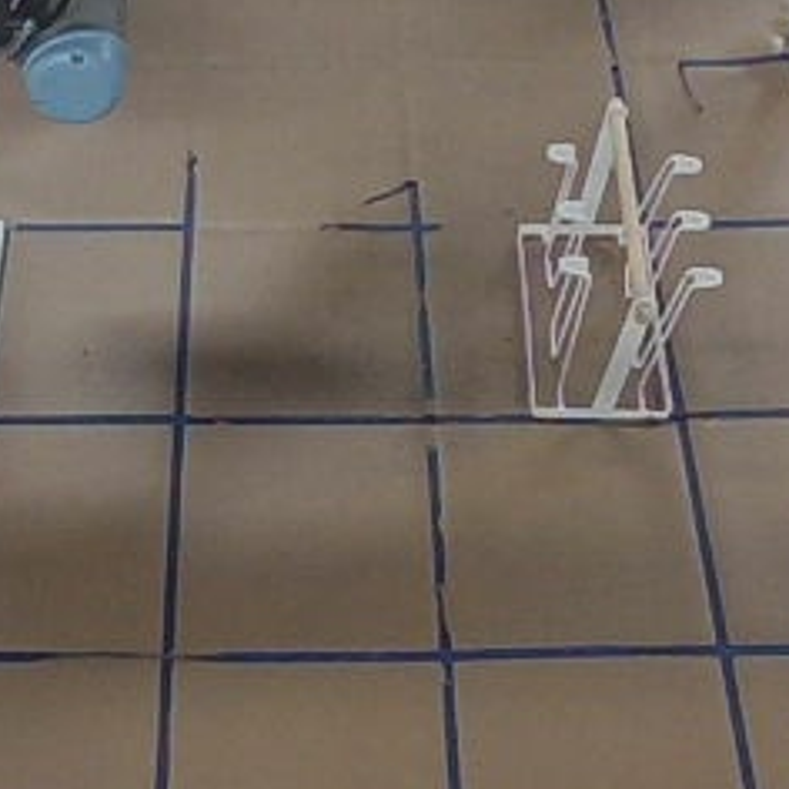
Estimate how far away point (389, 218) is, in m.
1.30
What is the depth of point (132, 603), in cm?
108.4
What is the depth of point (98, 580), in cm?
109.3
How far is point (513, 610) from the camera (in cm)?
107.9
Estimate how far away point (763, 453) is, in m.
1.15
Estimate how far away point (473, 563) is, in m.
1.10
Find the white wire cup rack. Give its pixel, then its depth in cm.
(613, 346), 107.4 cm
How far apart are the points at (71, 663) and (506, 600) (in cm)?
38.1
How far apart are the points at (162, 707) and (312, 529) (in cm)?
21.1
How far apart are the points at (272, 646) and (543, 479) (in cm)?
29.9
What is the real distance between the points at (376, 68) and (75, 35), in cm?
57.7
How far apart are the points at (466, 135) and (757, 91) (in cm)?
33.7
